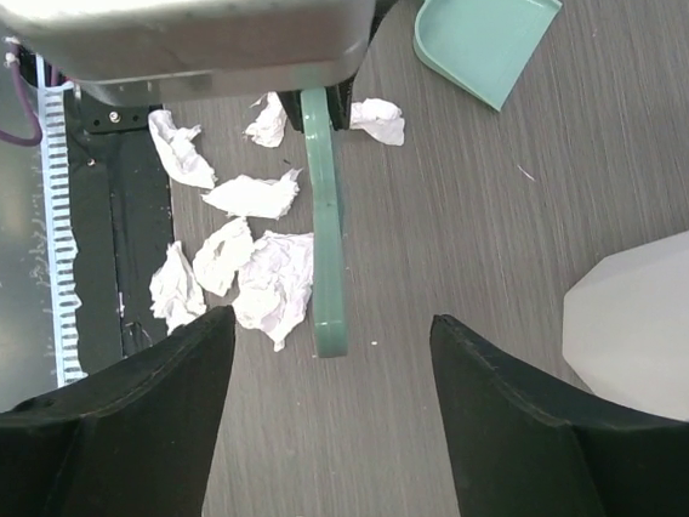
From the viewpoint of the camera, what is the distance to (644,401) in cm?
35.2

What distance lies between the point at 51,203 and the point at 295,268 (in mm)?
261

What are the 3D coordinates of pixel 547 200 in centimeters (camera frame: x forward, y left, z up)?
(50.2, -21.4, 6.1)

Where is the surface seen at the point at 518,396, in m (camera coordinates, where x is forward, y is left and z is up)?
(0.082, -0.030, -0.024)

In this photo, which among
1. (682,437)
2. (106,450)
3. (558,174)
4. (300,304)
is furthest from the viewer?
(558,174)

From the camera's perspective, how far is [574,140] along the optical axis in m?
0.509

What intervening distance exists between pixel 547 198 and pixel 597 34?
0.194m

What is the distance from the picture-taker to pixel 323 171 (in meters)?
0.180

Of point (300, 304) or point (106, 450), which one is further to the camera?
point (300, 304)

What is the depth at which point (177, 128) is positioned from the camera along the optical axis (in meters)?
0.497

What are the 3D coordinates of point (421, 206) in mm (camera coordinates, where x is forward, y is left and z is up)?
(496, -80, 54)

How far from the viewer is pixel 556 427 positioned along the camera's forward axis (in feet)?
0.208

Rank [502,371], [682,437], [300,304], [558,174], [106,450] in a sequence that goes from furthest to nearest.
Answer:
[558,174] → [300,304] → [502,371] → [106,450] → [682,437]

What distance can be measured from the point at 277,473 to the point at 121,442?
437 mm

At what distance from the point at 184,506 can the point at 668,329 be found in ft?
1.062

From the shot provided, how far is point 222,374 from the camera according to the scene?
0.434ft

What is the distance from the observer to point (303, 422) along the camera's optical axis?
473 mm

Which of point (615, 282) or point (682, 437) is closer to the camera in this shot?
point (682, 437)

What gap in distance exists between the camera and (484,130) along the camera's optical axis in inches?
19.93

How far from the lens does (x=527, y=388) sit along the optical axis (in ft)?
0.280

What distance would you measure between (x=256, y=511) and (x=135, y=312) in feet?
0.760

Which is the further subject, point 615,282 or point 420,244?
point 420,244

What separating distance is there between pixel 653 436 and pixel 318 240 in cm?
12.9
